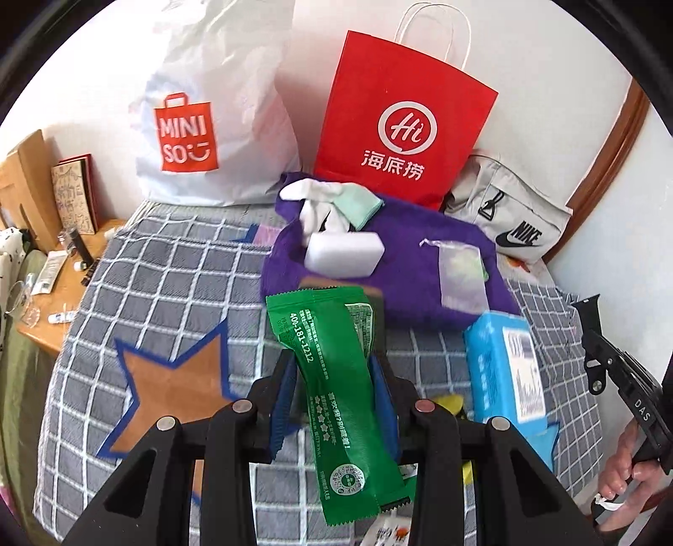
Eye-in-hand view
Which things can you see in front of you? I can see a green packet, a white Miniso bag, a red paper bag, a white Nike bag, a purple cloth, a white block, a blue and white package and a brown star shape with a blue edge.
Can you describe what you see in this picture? My gripper is around a green packet above a grey checked cloth, with shopping bags, a purple cloth and other items behind it, and a hand holding another black device at the right.
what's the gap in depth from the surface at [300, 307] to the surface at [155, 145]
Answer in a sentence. Seen from the camera, the surface at [155, 145] lies further off than the surface at [300, 307] by about 9.8 cm.
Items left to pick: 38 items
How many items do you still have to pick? I still have 38 items to pick.
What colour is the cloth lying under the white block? The cloth under the white block is purple.
